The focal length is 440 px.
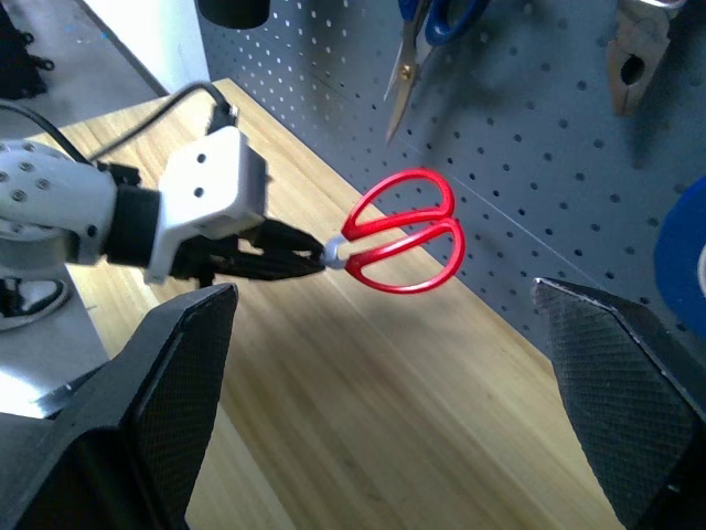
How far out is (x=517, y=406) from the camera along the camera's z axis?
1.079 feet

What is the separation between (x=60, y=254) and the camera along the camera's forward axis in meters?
0.22

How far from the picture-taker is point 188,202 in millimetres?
226

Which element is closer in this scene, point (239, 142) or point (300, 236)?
point (239, 142)

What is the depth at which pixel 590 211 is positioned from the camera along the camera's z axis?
0.923 ft

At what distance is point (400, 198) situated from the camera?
453 millimetres

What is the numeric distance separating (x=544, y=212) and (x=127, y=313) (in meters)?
0.35

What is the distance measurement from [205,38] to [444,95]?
0.49m

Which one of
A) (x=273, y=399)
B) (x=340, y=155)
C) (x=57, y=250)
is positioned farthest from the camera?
(x=340, y=155)

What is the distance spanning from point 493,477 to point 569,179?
0.21 meters

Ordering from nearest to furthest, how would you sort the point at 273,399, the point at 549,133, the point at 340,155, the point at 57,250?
the point at 57,250, the point at 549,133, the point at 273,399, the point at 340,155

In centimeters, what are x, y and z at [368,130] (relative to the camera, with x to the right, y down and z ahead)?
(2.5, -13.3, 43.8)

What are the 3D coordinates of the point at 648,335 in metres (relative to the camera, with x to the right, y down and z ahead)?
(0.050, 0.012, 0.069)

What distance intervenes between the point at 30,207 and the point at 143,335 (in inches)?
7.08

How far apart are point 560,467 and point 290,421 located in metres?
0.20

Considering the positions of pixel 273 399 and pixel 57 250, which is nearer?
pixel 57 250

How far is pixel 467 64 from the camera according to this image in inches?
11.83

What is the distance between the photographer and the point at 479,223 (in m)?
0.38

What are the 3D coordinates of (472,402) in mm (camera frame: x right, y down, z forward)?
(99, 108, 330)

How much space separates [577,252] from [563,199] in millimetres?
44

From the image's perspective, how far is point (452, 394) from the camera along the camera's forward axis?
1.098 feet

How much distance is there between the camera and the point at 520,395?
0.33 meters

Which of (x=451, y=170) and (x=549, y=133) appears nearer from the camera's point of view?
(x=549, y=133)
